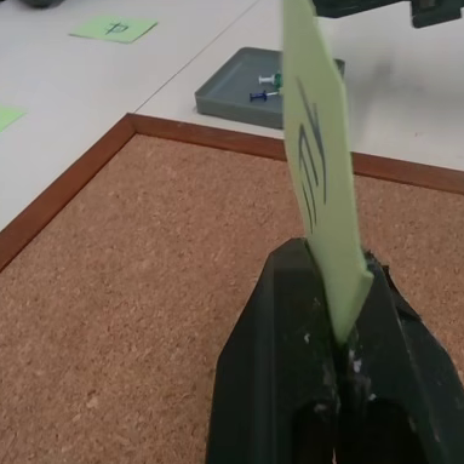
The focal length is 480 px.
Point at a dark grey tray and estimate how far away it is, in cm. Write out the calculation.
Position in the image: (223, 95)
Opposite edges: (200, 87), (271, 87)
Span in the image = 271 - 200 = 71 px
Actual span ~ 5.3 cm
Distance = focal length * actual span / span in the image = 480 * 5.3 / 71 = 35.8 cm
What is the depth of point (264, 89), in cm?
35.6
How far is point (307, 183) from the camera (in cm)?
8.3
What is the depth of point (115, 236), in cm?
23.8
